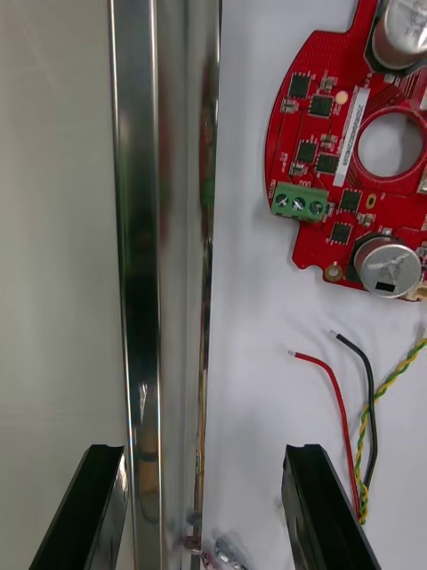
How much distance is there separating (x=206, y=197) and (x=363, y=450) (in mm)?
123

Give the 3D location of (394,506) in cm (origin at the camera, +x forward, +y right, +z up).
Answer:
(15.6, 8.5, -10.0)

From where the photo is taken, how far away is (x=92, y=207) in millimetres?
121

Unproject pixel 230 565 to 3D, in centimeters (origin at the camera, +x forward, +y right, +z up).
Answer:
(17.5, 1.3, -14.2)

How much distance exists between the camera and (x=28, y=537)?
183mm

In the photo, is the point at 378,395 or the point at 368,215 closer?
the point at 368,215

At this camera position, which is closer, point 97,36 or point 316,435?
point 97,36

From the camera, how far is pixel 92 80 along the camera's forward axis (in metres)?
0.108

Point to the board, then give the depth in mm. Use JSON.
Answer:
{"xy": [328, 169], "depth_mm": 108}

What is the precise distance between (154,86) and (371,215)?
7.4 cm

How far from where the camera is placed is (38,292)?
0.134 metres

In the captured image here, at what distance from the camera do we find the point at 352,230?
0.112m

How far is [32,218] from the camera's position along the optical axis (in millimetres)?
124

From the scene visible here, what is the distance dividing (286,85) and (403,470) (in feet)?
0.521

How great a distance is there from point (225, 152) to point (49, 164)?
0.194 feet

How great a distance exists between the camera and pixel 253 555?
17.3 cm

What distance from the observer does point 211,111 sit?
0.350 feet

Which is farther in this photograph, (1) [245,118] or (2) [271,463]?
(2) [271,463]
